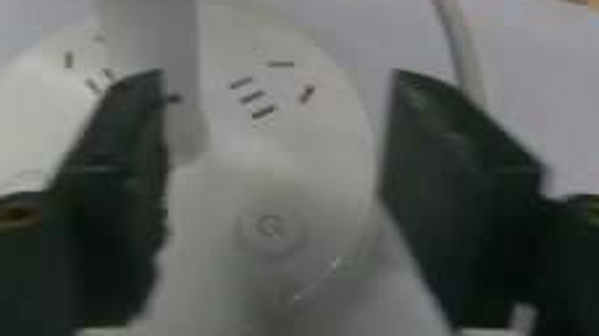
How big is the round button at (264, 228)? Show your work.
Actual size ≈ 1.6 cm
Opposite edges: (237, 228), (303, 228)
Apparent size = 303 - 237 = 66 px
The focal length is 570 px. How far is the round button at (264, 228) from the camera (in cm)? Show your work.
Distance = focal length · actual size / apparent size = 570 · 1.6 / 66 = 13.8 cm
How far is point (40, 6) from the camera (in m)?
0.237
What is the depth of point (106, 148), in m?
0.077
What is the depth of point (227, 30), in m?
0.183
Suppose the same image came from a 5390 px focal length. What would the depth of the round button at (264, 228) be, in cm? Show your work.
Distance = focal length · actual size / apparent size = 5390 · 1.6 / 66 = 130.7 cm
